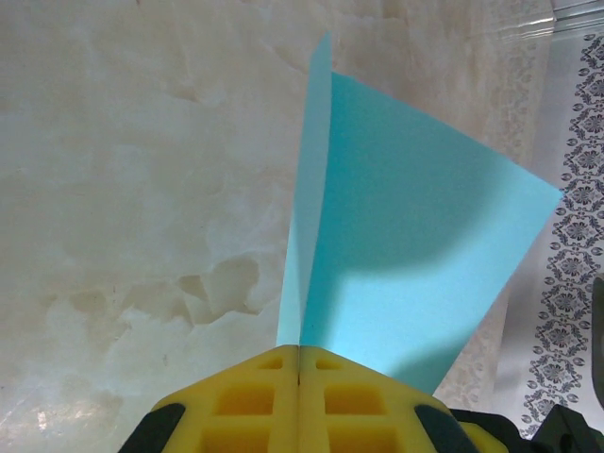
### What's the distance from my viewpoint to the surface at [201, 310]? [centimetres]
14.7 centimeters

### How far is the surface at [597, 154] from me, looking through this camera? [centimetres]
59.9 centimeters

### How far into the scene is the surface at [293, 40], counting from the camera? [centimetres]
16.6 centimeters

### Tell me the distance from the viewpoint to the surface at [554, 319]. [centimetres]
61.2 centimeters

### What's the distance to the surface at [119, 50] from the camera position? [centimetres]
11.2 centimeters

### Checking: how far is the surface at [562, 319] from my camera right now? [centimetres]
60.5 centimeters

